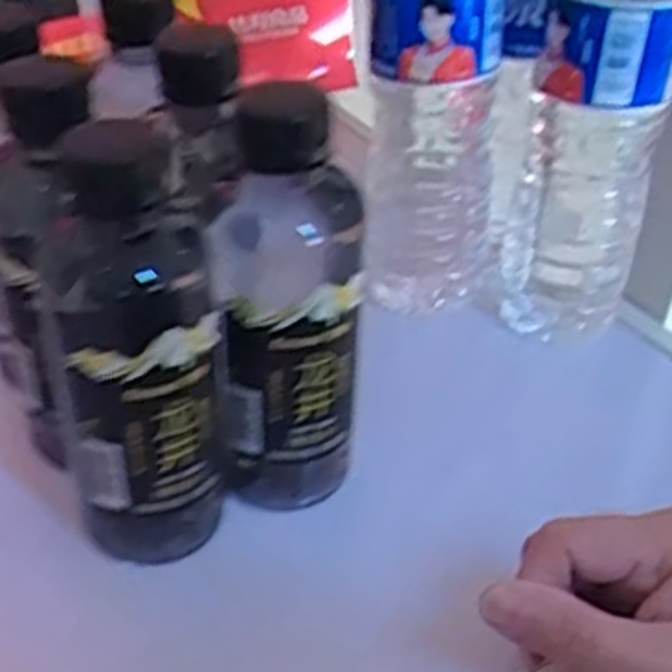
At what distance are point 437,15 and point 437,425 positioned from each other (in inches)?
8.14

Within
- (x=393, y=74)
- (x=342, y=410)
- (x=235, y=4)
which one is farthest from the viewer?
(x=235, y=4)

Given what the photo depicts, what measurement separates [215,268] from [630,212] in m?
0.223

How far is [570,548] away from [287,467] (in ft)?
0.413

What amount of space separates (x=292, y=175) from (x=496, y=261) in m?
0.199

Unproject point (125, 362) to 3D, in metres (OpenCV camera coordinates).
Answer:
(-0.068, 0.009, 0.335)

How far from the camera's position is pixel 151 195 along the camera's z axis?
32.5 cm

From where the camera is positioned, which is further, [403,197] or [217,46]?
[403,197]

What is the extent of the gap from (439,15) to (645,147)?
0.106m

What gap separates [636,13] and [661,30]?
0.75 inches

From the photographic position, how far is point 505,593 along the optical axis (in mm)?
313

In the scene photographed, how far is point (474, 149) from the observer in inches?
20.20

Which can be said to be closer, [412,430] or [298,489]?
[298,489]

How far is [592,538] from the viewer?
32.6 cm

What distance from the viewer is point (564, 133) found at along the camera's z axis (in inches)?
18.38

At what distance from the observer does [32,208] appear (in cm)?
38.3

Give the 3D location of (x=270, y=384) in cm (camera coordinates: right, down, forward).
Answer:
(-2.4, 1.8, 38.1)

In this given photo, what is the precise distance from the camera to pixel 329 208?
364mm

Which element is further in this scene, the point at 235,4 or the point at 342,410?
the point at 235,4

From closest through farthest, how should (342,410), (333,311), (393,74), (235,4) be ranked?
(333,311), (342,410), (393,74), (235,4)

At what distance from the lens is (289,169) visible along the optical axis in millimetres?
352

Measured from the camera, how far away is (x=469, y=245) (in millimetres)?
534

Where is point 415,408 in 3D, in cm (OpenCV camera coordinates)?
(4.2, 3.9, 55.8)
